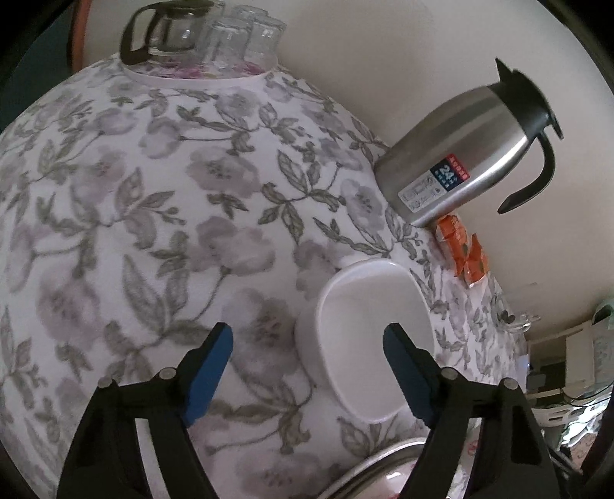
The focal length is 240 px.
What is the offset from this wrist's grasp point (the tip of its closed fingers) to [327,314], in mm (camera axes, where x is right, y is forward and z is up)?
(19, 74, -9)

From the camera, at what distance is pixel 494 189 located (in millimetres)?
339

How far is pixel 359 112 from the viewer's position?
0.360 metres

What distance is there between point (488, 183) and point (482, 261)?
6.09 inches

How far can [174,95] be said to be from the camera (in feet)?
0.666

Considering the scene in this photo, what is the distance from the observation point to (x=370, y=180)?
0.301 meters

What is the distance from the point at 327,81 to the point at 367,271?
0.380m

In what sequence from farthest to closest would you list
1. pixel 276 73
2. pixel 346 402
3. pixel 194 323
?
pixel 276 73 → pixel 194 323 → pixel 346 402

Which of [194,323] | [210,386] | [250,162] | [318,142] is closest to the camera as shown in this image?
[210,386]

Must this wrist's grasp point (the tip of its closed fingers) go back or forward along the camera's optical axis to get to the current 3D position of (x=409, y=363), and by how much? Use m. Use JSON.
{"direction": "back", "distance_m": 0.048}

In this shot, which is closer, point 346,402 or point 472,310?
point 346,402

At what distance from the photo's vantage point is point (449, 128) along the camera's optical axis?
0.645 feet

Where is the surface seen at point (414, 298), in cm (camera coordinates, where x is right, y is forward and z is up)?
(9.0, 18.0, -2.8)

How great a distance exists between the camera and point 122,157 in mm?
156

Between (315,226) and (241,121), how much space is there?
15.7 cm

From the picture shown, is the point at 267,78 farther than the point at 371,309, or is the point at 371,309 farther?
the point at 267,78

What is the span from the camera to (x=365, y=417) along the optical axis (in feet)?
0.397

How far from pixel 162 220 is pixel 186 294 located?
0.065 metres

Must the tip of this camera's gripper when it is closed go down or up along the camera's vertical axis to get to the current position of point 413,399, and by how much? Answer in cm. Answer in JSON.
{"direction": "down", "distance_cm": 1.8}

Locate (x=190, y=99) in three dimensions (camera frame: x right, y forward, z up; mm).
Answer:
(-142, 212, 202)

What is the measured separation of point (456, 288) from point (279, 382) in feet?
1.012

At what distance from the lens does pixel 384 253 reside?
0.263 meters

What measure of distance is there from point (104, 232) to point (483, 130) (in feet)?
1.242

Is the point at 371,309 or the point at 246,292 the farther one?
the point at 371,309

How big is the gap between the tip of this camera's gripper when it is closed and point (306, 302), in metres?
0.068

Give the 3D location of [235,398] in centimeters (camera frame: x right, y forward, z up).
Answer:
(-5.2, 14.7, -9.8)

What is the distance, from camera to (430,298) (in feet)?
0.915
